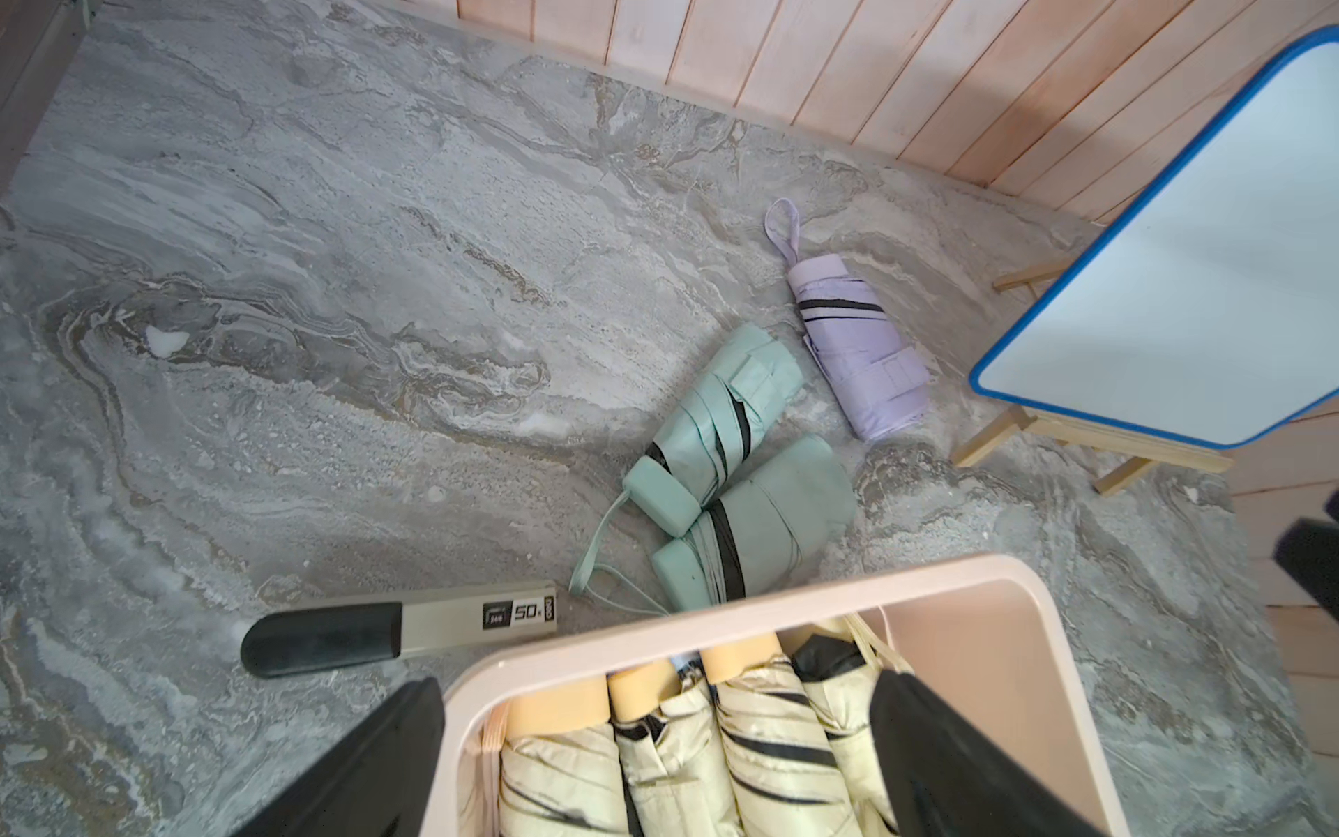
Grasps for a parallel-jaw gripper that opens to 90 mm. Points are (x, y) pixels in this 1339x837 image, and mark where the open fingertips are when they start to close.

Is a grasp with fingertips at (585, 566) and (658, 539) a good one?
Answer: No

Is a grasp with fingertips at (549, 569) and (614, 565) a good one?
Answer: Yes

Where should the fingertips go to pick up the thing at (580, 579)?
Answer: [[577, 513], [590, 628]]

